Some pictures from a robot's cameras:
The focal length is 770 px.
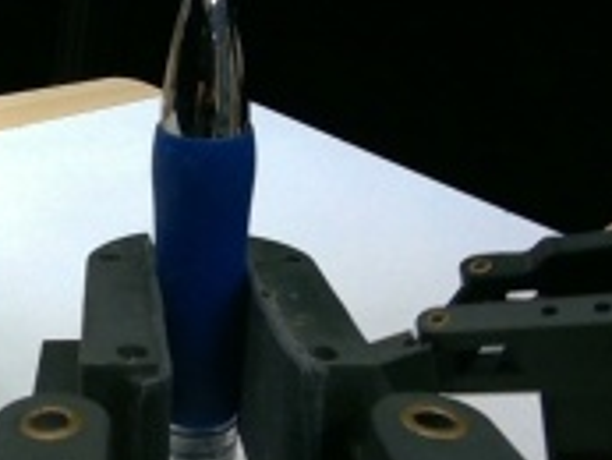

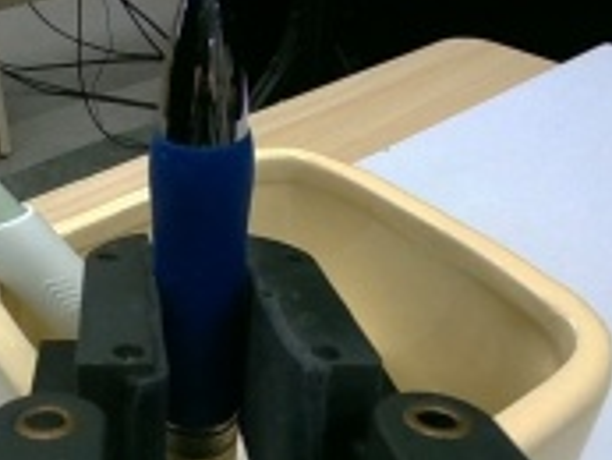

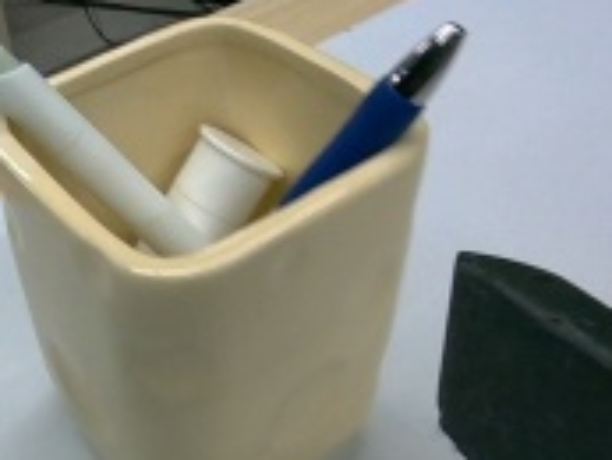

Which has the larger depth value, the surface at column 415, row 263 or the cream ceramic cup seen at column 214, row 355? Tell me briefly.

The surface at column 415, row 263 sits farther back.

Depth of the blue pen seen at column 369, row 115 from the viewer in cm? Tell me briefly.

17.1cm, roughly.

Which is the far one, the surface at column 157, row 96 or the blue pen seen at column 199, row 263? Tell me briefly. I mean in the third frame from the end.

The surface at column 157, row 96 is more distant.

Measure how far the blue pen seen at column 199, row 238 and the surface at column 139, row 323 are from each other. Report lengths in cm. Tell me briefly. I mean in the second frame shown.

1.4cm or so.

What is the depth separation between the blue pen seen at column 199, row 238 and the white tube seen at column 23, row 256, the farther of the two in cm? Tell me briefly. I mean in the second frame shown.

Looks like 2.6cm.

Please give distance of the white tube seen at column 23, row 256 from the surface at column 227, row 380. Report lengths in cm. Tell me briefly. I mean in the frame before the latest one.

They're about 4.2cm apart.

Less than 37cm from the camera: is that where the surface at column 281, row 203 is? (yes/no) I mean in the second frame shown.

yes

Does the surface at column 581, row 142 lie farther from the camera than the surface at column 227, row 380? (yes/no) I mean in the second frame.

yes

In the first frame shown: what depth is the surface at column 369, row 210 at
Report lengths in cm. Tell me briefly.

Looks like 48.6cm.

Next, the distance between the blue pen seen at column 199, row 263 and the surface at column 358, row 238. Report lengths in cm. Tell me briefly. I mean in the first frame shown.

My estimate is 35.6cm.

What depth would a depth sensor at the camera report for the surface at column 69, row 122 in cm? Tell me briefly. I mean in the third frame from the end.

Estimated at 50.0cm.

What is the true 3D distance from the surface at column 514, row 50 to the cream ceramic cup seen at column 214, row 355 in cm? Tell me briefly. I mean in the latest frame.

Around 31.7cm, point to point.

